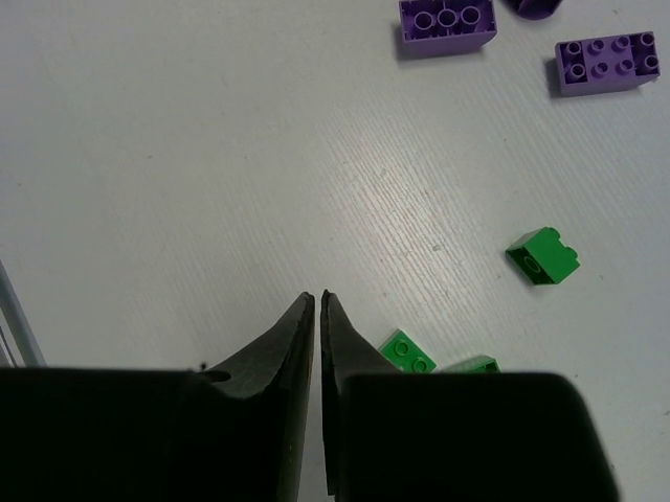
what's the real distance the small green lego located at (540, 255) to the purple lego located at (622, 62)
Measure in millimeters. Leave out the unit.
144
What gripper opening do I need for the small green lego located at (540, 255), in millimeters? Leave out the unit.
34
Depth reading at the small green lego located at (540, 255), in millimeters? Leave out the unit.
253
